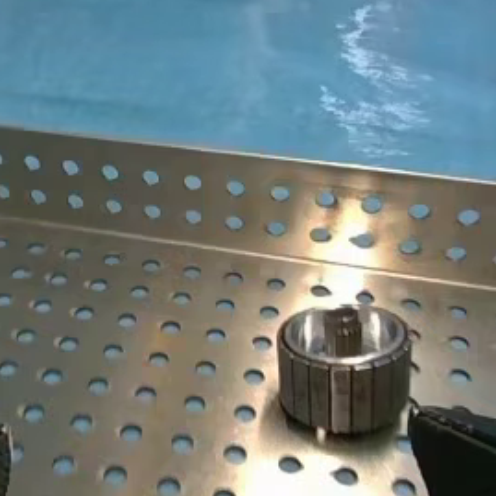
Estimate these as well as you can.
* **the roller near (343, 371) grasp width (centimeters):** 3.6
